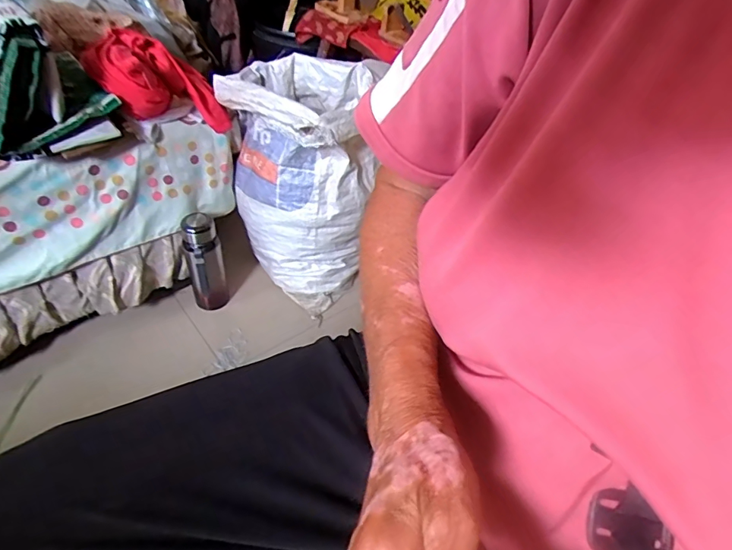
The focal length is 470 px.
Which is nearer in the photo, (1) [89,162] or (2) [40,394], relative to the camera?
(1) [89,162]

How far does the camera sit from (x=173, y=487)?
0.315 meters

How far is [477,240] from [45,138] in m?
0.706

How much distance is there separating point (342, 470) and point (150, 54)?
0.793 metres

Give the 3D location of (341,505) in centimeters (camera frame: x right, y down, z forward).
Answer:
(-1.8, 16.8, 33.9)

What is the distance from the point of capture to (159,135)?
0.832 metres

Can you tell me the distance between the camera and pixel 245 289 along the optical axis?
1.080 metres

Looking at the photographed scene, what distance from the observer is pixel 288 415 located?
35.0cm

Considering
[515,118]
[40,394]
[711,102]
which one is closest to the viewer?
[711,102]

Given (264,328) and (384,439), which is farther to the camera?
(264,328)

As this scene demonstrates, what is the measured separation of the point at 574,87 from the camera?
20.2cm

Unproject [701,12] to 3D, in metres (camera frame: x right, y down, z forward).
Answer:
(0.121, -0.095, 0.168)

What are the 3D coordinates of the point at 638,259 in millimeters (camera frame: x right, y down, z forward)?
(117, -7, 199)

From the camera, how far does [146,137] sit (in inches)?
32.21

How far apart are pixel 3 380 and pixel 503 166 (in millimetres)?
955

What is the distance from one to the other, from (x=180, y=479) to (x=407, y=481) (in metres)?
0.193

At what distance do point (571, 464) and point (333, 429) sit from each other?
17.2 centimetres

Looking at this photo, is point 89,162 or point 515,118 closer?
point 515,118

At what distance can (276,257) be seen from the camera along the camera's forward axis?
1.052 m

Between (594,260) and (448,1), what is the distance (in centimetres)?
16.3

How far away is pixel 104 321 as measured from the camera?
3.101 feet

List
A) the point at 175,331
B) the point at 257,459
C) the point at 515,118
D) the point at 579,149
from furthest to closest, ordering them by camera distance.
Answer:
the point at 175,331 > the point at 257,459 > the point at 515,118 > the point at 579,149

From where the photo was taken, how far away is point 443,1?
0.862ft
